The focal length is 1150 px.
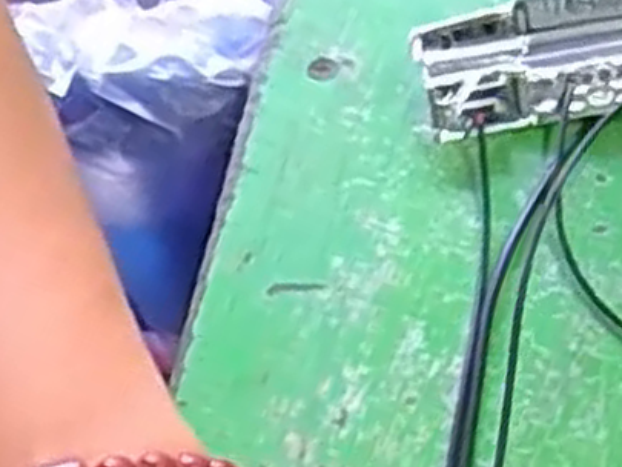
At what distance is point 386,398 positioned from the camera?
0.906 feet

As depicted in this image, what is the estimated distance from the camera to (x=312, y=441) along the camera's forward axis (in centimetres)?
27.1

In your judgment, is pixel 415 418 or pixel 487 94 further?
pixel 487 94

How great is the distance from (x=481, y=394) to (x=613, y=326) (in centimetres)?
3.8

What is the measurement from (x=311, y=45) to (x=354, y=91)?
0.025m

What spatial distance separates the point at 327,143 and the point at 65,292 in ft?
0.341

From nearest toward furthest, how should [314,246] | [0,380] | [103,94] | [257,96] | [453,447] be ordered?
[0,380], [453,447], [314,246], [257,96], [103,94]

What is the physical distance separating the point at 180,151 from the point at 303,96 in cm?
5.9

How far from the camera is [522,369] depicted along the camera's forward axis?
0.906ft

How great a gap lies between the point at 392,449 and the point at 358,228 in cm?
6.5

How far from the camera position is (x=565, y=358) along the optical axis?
0.276 metres

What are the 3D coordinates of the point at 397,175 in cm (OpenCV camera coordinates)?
(2.4, -1.6, 31.8)

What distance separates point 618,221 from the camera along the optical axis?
0.981 feet

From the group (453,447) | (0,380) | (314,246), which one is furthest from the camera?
(314,246)

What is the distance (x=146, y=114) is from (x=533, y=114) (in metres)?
0.129

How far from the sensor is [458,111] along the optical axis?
1.043 feet

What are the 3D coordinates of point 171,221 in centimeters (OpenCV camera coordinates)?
(-4.5, -0.4, 39.2)

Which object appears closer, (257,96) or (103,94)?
(257,96)

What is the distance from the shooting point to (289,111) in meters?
0.338

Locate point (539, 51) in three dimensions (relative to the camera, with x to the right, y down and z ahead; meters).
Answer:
(0.066, -0.052, 0.325)

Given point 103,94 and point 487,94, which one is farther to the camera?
point 103,94

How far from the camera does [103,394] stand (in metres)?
0.231

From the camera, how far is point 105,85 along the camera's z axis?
1.256ft
